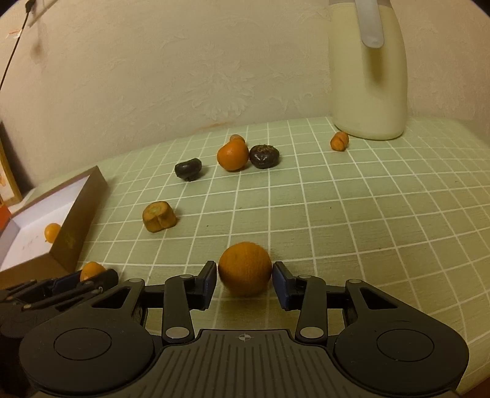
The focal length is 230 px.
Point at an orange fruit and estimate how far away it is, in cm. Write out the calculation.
Position in the image: (244, 265)
Opposite edges: (220, 277), (270, 261)
Span in pixels = sqrt((270 - 220)**2 + (277 - 261)**2) = 52 px
Real span ~ 3.2 cm
Depth = focal length * real span / span in pixels = 230 * 3.2 / 52 = 14.2 cm
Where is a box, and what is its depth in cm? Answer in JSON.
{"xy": [79, 202], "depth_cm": 26.4}
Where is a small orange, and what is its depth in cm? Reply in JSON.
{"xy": [92, 268], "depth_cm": 17.9}
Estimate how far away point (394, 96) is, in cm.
24.2
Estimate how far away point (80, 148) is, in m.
0.49
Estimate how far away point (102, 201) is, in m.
0.33
